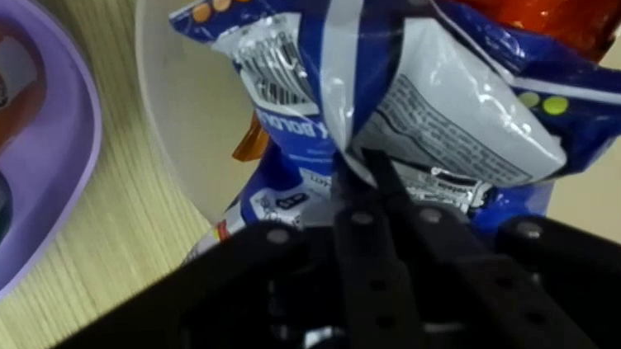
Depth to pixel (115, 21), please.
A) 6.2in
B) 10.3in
B) 10.3in
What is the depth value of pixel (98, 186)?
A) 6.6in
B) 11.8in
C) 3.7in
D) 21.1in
B) 11.8in
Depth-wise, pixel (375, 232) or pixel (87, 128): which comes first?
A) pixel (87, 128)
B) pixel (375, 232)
B) pixel (375, 232)
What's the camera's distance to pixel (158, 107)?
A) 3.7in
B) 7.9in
B) 7.9in
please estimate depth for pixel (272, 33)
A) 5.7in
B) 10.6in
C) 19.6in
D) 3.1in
A) 5.7in
